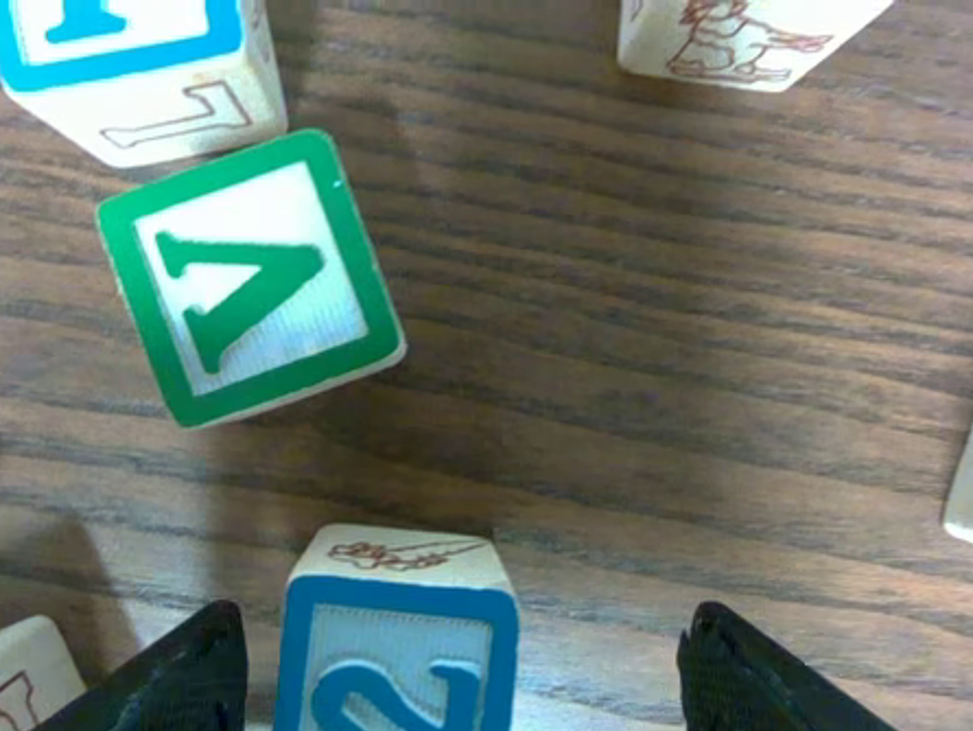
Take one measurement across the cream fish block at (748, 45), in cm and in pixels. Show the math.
Physical size ≈ 3.2 cm
Edge pixels: (619, 45), (840, 45)
Apparent size = 840 − 619 = 221 px
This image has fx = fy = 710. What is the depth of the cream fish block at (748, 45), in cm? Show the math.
Distance from the camera = focal length × physical size / apparent size = 710 × 3.2 / 221 = 10.3 cm
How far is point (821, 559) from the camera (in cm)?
12.2
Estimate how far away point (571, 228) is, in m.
0.118
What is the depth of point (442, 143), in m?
0.117
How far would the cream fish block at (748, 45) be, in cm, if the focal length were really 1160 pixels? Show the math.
Distance from the camera = focal length × physical size / apparent size = 1160 × 3.2 / 221 = 16.8 cm
